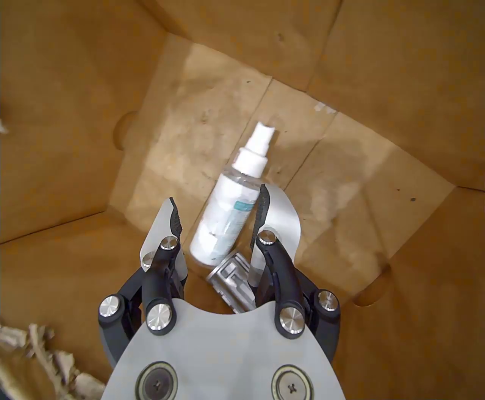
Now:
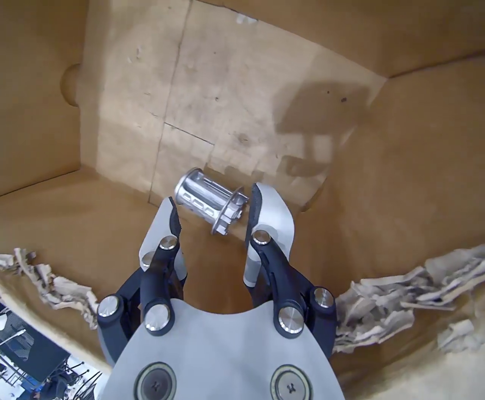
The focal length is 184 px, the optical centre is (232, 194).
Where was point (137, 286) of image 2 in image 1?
on the gripper
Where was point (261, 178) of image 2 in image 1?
[310, 256]
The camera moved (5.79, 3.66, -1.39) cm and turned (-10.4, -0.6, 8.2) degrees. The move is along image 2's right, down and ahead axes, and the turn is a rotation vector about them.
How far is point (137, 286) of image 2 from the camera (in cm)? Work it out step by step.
In image 1: it moves with the camera, so can't triangulate
Depth by eye ≈ 8.1 cm
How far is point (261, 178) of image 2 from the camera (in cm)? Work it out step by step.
In image 1: (310, 256)
Lens distortion: small
Without the rotation = (310, 256) rotated by (10.4, 0.6, -8.2) degrees = (315, 210)
Disparity in x = 315 - 261 = 54 px
Pixels from centre = 315 - 232 = 83 px
Depth = (focal length · move right - pixels from centre · move ahead) / disparity = (184 · 5.79 - 83 · (-1.39)) / 54 = (1065.36 - (-115.37)) / 54 = 1180.73 / 54 = 21.9 cm
